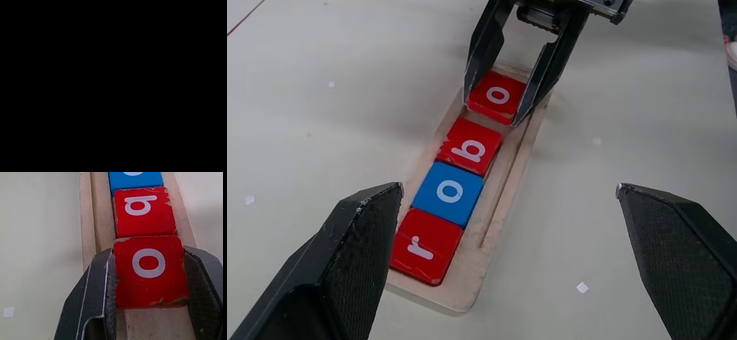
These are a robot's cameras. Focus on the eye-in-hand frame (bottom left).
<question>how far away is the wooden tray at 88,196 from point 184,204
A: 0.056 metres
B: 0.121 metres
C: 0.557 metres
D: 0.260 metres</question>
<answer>A</answer>
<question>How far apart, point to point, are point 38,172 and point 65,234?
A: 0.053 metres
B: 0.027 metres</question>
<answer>A</answer>
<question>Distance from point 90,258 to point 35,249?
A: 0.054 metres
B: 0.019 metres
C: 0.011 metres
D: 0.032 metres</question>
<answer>D</answer>
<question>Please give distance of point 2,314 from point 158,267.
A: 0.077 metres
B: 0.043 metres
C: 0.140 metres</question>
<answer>A</answer>
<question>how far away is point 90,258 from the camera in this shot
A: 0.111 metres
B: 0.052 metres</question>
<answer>A</answer>
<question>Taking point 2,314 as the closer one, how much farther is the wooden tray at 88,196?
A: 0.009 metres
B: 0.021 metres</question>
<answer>B</answer>
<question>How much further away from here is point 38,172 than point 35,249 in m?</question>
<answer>0.023 metres.</answer>
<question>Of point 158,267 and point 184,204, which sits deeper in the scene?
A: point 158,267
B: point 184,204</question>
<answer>B</answer>
